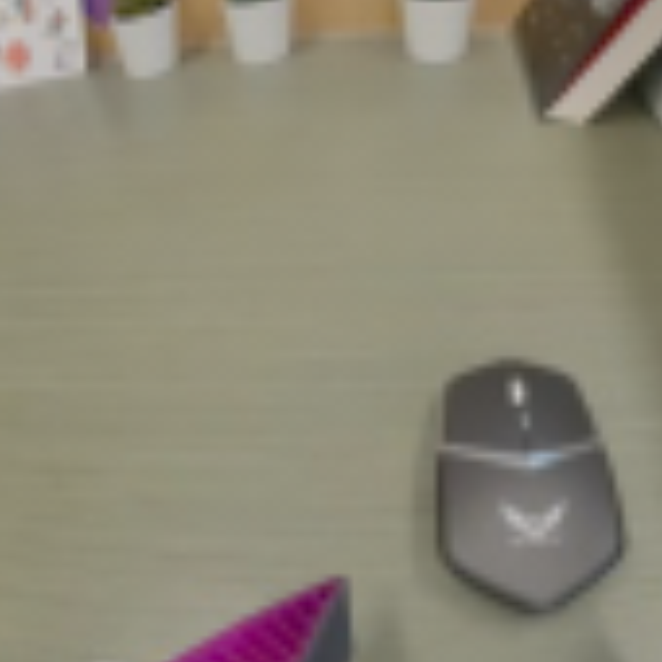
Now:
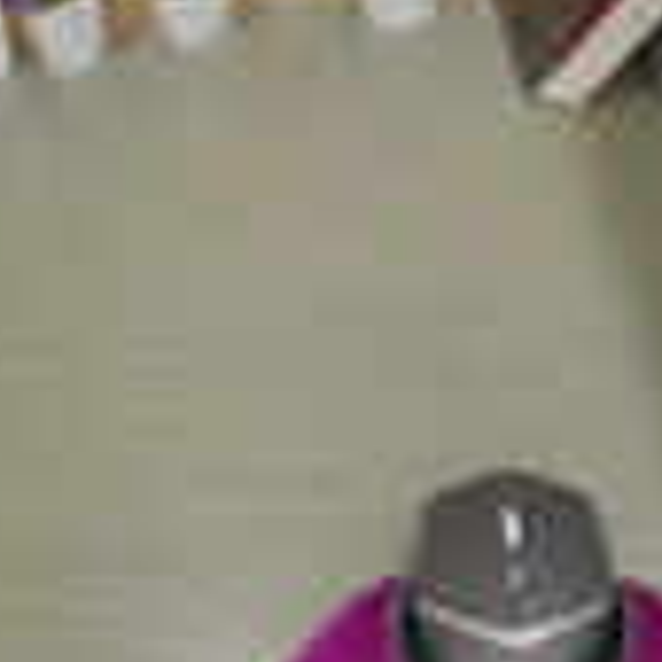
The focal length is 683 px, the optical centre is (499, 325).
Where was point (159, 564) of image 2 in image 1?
[226, 428]
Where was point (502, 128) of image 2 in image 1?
[517, 140]
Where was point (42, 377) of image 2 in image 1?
[129, 297]
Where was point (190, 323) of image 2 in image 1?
[261, 262]
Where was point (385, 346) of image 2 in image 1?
[420, 283]
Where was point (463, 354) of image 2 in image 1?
[482, 291]
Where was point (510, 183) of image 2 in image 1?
[523, 177]
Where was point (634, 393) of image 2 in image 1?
[616, 324]
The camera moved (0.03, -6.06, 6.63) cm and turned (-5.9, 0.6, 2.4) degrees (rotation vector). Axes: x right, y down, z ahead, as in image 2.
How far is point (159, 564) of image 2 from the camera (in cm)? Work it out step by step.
In image 1: (226, 428)
Lens distortion: too large to triangulate
Estimated depth ≈ 20.0 cm
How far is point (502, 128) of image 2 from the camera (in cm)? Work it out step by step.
In image 1: (517, 140)
Lens distortion: small
Corrected for the turn = (517, 140) rotated by (5.9, -0.6, -2.4) degrees = (501, 62)
Shift in y = 62 - 128 = -66 px
Pixels from centre = 62 - 325 = -263 px
Depth = (focal length × move down - pixels from centre × move ahead) / shift = (683 × (-6.06) - (-263) × 6.63) / (-66) = (-4138.98 - (-1743.69)) / (-66) = -2395.29 / (-66) = 36.3 cm
